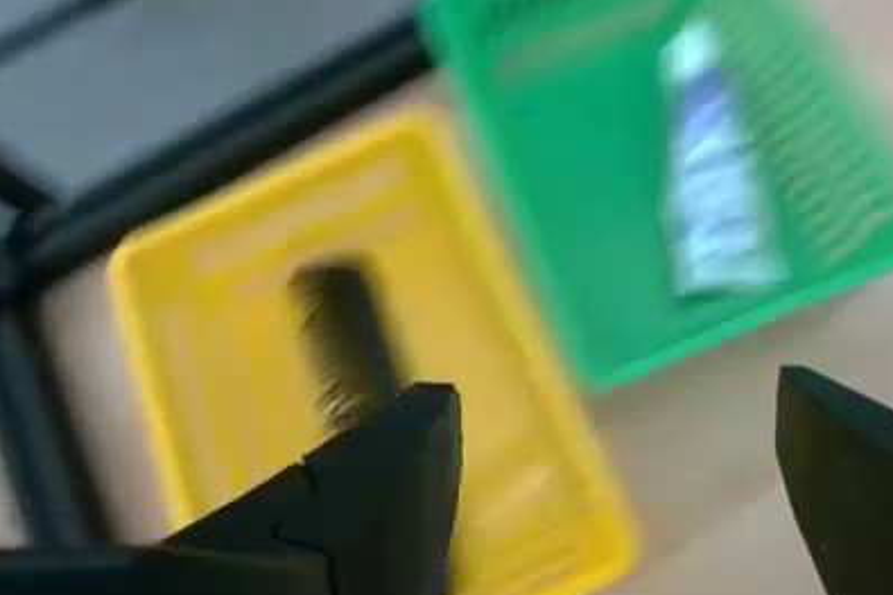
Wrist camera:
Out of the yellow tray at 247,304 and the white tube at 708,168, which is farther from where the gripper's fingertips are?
the yellow tray
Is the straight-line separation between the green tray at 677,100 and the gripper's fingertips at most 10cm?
no
